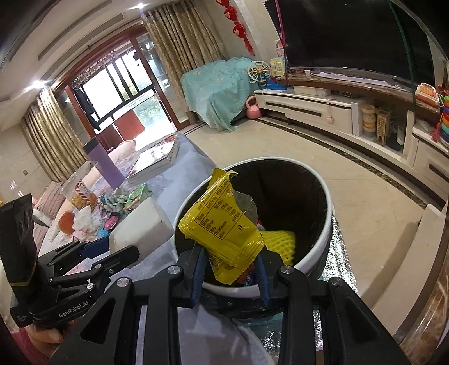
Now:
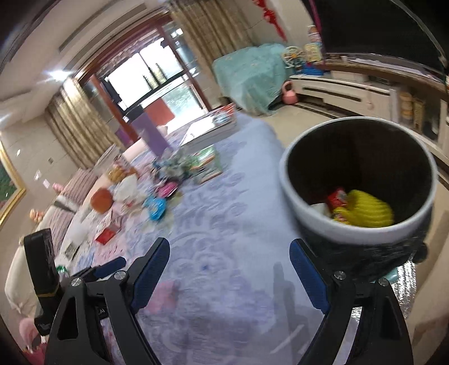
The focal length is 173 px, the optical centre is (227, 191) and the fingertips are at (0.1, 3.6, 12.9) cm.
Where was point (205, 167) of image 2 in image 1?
[134, 207]
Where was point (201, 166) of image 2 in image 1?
[131, 206]
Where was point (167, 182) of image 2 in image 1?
[111, 215]
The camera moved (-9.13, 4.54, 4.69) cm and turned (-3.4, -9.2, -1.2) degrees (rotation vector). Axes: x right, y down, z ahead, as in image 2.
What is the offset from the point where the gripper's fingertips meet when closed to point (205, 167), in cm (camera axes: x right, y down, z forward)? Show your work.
Same point in image 1: (134, 207)
Lens distortion: too large to triangulate
Depth ~ 26.2 cm
Right of the camera ~ -3.4 cm
Down from the camera ~ -3.8 cm
Offset = (right, down, depth) - fingertips = (-3.4, -3.8, 26.2) - (0.1, 3.6, 12.9) = (-3.5, -7.4, 13.3) cm
If I closed now, would that point be between the fingertips? no
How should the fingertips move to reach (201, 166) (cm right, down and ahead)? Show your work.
Same point in image 1: (131, 206)
Lens distortion: too large to triangulate
Depth ~ 26.2 cm
Right of the camera ~ -4.1 cm
Down from the camera ~ -3.9 cm
Offset = (right, down, depth) - fingertips = (-4.1, -3.9, 26.2) - (0.1, 3.6, 12.9) = (-4.2, -7.5, 13.3) cm
If I closed now, would that point be between the fingertips? no
